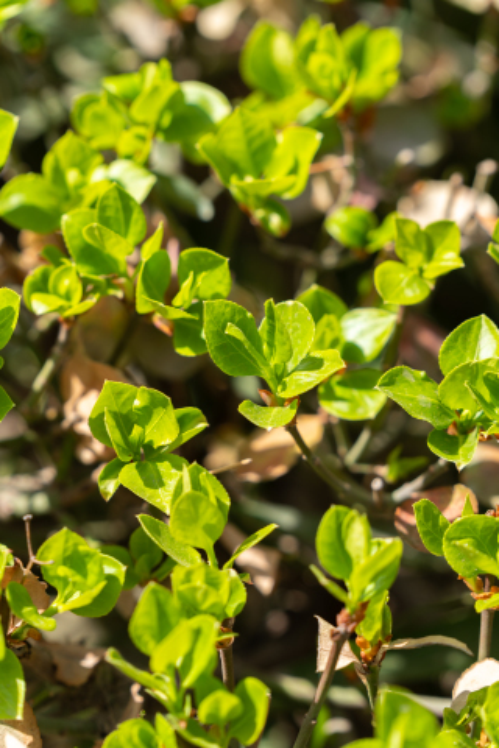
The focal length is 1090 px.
Camera distance of the spot at pixel (5, 275)? A rough figure will do.
Answer: Around 45 centimetres.
Camera distance of the young leaf @ (417, 395)? A rough figure will do.
Answer: Around 32 centimetres.
Camera distance of the spot at pixel (133, 568)? A rough figure will do.
Answer: Around 35 centimetres.
